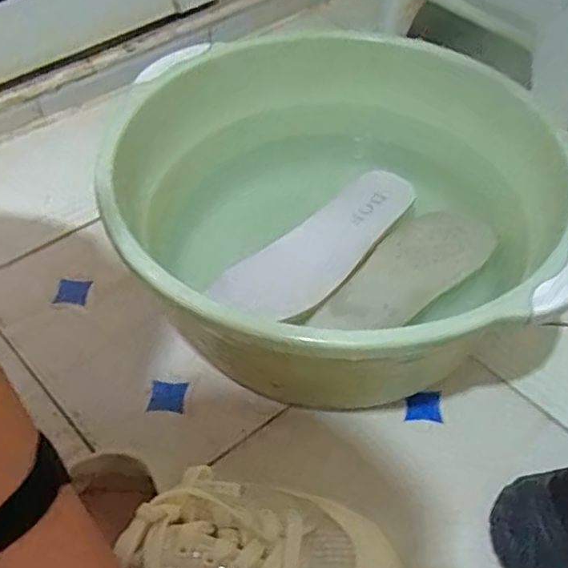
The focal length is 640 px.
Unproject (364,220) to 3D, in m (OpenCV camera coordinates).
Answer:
(0.072, -0.053, 0.573)

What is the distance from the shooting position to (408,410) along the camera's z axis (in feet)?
1.694

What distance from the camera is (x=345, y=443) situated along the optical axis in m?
0.498

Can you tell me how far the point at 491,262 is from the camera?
1.732ft

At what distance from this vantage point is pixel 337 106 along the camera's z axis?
670mm

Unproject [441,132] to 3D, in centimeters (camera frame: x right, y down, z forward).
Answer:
(14.9, -13.9, 61.9)

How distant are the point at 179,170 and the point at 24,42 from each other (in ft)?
0.828

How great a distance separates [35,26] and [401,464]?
634 millimetres

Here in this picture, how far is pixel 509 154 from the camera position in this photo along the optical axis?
56.2cm

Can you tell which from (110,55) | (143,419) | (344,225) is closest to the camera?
(143,419)

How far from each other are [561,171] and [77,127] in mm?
541

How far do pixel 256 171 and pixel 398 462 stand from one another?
34.0cm

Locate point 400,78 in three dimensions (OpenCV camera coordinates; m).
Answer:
(0.112, -0.191, 0.634)

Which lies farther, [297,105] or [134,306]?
[297,105]

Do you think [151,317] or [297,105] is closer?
[151,317]

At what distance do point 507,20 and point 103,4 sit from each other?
0.463 metres

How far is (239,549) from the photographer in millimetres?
370

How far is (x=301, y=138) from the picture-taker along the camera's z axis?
2.235 ft

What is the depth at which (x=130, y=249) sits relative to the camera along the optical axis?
1.442ft

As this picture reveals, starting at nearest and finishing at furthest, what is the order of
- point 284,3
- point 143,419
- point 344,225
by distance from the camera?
point 143,419, point 344,225, point 284,3

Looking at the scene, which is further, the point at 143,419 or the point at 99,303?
the point at 99,303

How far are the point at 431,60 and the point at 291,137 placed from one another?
156mm

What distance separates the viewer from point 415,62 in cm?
62.3
